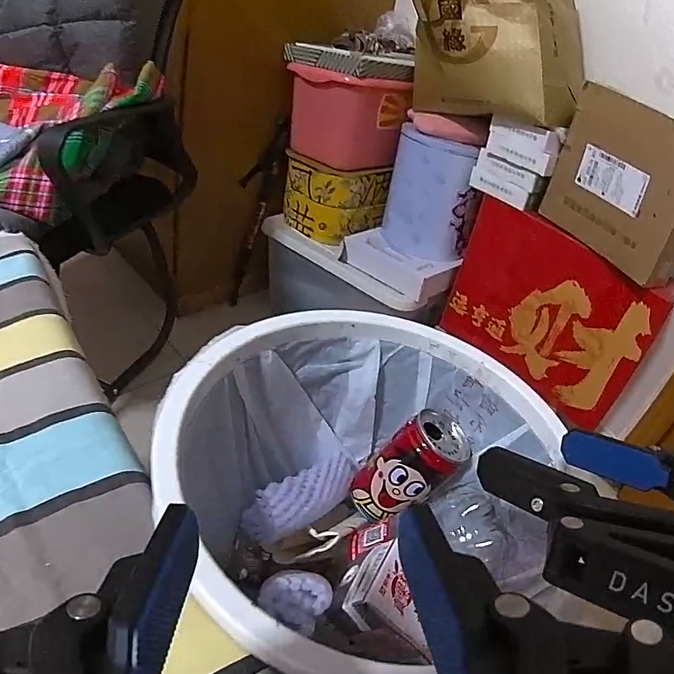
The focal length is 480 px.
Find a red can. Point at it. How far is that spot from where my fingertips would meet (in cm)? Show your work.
Where the fingertips would meet: at (301, 514), depth ~ 13.1 cm
Red can: at (430, 447), depth ~ 29.4 cm
Ahead = object depth - fingertip depth = 29.4 - 13.1 = 16.3 cm
Right of the fingertips ~ 8.1 cm
Down from the fingertips ~ 0.2 cm
Straight-line distance = sqrt(ahead**2 + right**2 + down**2) = sqrt(16.3**2 + 8.1**2 + 0.2**2) = 18.2 cm
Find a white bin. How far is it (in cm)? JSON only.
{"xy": [197, 440], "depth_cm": 23.4}
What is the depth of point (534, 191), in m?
0.669
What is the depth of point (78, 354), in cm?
26.2
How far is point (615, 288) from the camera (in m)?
0.631
